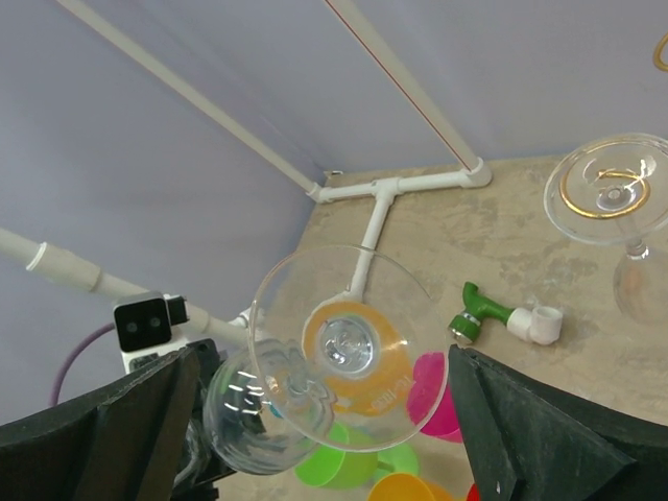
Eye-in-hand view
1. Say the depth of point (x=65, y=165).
28.3 inches
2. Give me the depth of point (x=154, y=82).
31.7 inches
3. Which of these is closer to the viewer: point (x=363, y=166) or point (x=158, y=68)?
Point (x=158, y=68)
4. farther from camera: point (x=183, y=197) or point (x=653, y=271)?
Point (x=183, y=197)
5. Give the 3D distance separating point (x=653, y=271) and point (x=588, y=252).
4.6 inches
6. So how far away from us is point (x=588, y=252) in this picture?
23.3 inches
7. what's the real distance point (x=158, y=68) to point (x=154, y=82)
3.0 inches
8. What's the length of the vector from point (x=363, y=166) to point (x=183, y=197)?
14.8 inches
